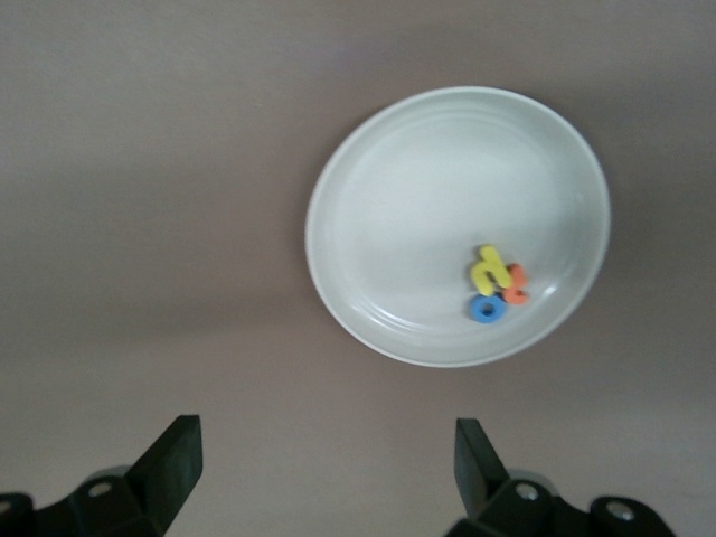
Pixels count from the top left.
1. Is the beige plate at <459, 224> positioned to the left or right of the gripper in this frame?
right
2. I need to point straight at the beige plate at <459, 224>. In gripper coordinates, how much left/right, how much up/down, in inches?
3.2 right, then 3.0 up
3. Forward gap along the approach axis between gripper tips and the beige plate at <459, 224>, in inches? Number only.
5.9
